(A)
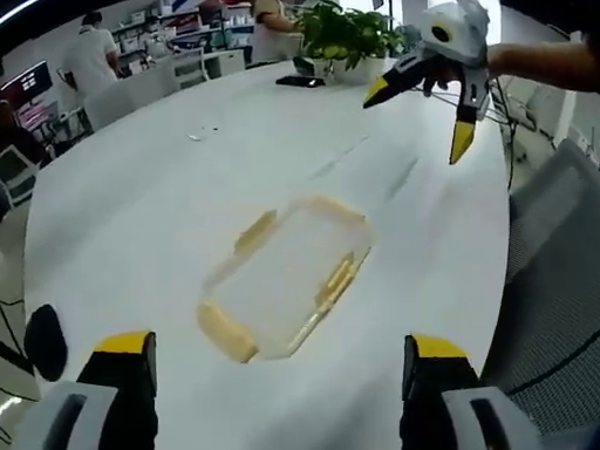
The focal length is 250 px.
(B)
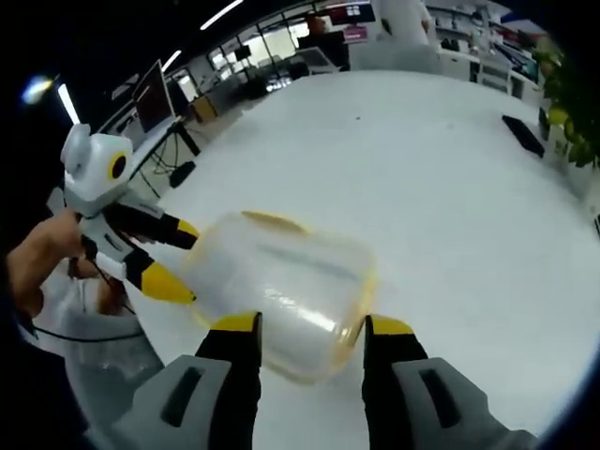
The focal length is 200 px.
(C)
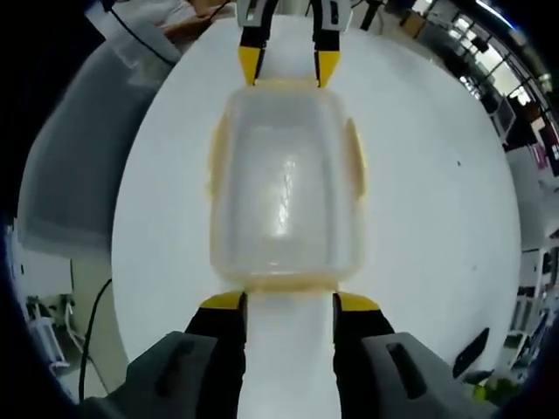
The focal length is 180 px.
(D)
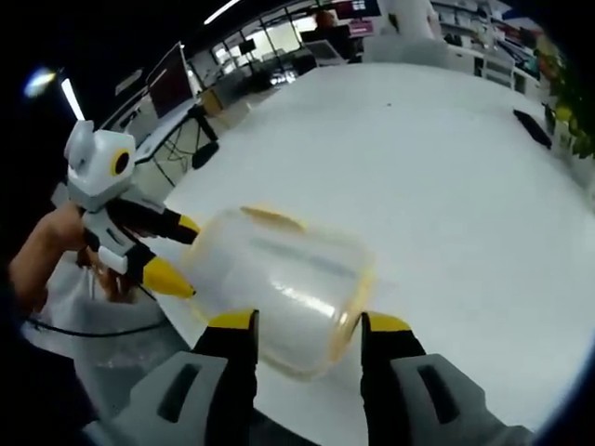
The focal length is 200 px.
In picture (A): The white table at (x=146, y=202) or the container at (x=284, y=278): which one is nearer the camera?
It's the container.

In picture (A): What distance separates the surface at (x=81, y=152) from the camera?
Maybe 53.7 cm.

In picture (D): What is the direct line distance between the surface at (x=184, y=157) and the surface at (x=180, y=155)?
It comes to 2.5 cm.

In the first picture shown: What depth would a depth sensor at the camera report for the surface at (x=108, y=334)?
Approximately 18.0 cm.

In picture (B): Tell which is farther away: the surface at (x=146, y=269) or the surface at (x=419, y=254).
The surface at (x=419, y=254) is deeper.

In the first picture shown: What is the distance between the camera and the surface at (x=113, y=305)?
It's roughly 20.5 cm from the lens.

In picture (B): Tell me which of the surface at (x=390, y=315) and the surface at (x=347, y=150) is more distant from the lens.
I think the surface at (x=347, y=150).

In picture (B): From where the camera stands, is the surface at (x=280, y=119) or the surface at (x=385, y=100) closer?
The surface at (x=385, y=100), I think.

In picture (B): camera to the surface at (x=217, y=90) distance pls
About 354.5 cm from the camera.

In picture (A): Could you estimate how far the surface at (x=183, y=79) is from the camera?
I'd estimate 246.1 cm.

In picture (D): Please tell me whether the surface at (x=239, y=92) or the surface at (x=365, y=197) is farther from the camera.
Probably the surface at (x=239, y=92).

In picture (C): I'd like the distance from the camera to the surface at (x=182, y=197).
Its depth is about 18.7 cm.

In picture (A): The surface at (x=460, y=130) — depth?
Roughly 21.2 cm.

